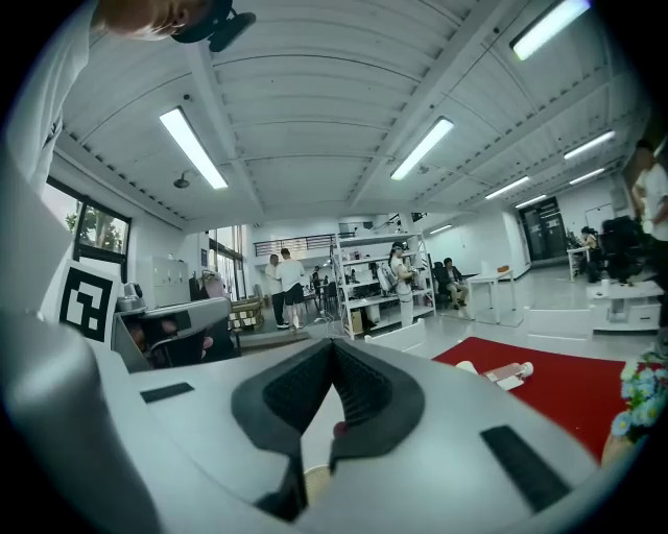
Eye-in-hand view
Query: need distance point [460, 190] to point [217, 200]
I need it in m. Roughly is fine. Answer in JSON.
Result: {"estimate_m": 5.5}
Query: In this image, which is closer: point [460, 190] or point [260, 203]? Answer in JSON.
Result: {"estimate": "point [260, 203]"}
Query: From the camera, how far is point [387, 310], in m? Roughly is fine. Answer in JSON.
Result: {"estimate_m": 3.4}
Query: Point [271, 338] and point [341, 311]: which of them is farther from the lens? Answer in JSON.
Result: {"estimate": "point [341, 311]"}
